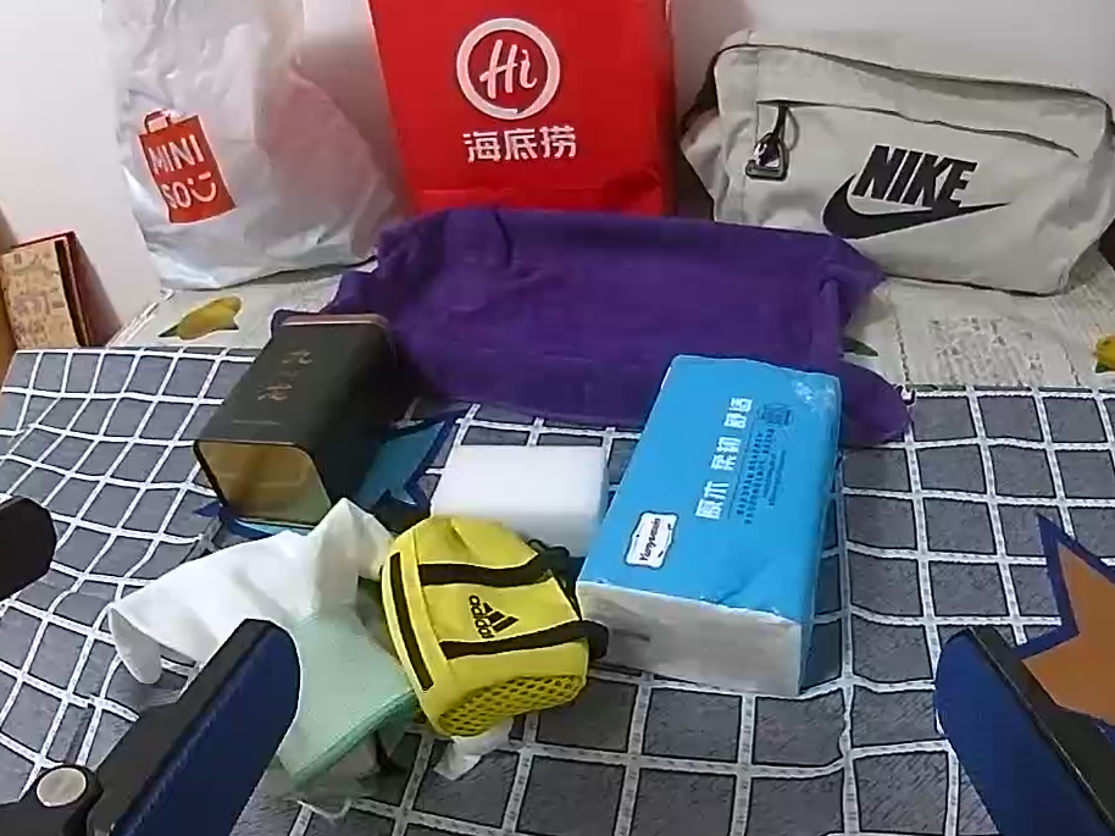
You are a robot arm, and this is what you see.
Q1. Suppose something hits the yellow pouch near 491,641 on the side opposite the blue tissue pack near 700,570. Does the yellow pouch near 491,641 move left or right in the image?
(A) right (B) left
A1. (A) right

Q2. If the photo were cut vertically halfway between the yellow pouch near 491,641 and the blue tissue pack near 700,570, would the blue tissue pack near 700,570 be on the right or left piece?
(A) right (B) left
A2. (A) right

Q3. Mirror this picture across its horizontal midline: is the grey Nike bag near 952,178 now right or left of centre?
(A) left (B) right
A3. (B) right

